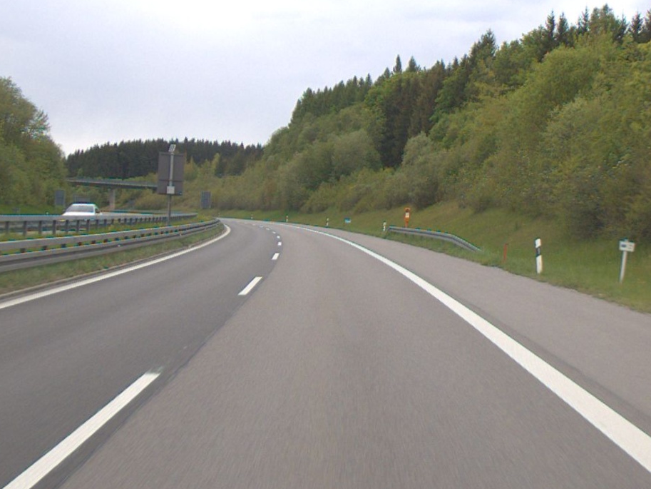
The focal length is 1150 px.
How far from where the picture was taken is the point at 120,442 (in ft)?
25.9

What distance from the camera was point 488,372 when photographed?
37.5ft

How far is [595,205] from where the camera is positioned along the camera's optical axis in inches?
1786

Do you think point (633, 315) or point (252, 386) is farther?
point (633, 315)

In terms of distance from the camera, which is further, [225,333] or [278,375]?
[225,333]

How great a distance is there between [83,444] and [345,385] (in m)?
3.10

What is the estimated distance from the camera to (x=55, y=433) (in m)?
8.21

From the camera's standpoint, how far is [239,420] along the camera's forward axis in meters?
8.75

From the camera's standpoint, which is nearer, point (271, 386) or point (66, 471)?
point (66, 471)

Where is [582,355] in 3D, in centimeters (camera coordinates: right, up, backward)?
(289, -119, -1284)

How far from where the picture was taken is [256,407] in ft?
30.7

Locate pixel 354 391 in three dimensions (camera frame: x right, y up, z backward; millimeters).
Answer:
(258, -1239, -10253)

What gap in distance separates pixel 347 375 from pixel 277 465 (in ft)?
13.8

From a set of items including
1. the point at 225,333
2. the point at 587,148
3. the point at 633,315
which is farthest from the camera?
the point at 587,148

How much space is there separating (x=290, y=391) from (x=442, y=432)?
7.52 feet

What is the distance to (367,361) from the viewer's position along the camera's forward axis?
485 inches

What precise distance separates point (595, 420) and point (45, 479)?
4105 millimetres

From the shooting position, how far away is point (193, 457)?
24.2 feet

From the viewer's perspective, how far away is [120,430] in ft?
27.7

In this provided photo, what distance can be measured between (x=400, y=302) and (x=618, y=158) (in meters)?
27.7

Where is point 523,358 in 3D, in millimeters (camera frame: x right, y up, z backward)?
(2148, -1185, -12468)

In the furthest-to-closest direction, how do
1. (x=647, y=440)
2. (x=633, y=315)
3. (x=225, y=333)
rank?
(x=633, y=315) → (x=225, y=333) → (x=647, y=440)

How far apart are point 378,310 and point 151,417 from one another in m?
10.4
